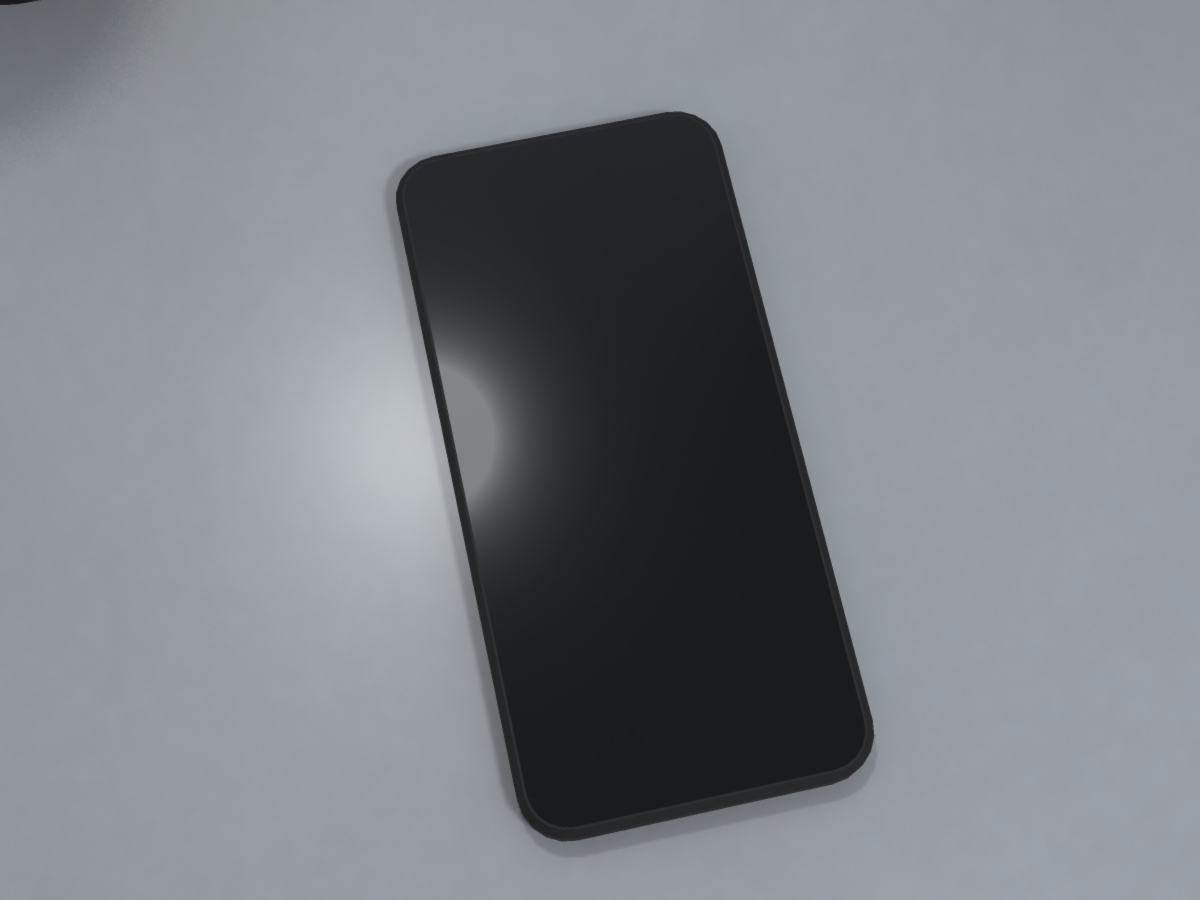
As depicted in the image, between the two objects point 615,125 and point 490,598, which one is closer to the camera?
point 490,598

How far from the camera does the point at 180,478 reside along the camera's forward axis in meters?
0.381

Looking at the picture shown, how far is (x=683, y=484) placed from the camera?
1.226ft

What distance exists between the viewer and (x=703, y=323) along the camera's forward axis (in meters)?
0.384

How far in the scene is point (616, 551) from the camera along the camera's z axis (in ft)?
1.212

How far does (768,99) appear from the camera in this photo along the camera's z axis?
1.342 feet

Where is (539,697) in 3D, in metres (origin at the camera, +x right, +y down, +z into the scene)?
(-0.012, 0.048, 0.360)

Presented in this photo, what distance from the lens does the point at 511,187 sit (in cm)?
39.3

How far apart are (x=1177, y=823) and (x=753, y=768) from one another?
84mm

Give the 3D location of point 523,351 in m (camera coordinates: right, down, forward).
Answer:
(-0.016, -0.020, 0.382)

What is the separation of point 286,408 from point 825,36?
0.475ft

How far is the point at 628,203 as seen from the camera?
39.2 centimetres

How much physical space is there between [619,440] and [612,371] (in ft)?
0.049

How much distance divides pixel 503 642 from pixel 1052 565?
4.44 inches

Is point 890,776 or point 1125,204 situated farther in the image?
point 1125,204

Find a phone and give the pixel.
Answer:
(629,479)

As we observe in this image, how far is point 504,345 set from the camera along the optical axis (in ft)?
1.253

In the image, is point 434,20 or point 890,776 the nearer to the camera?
point 890,776
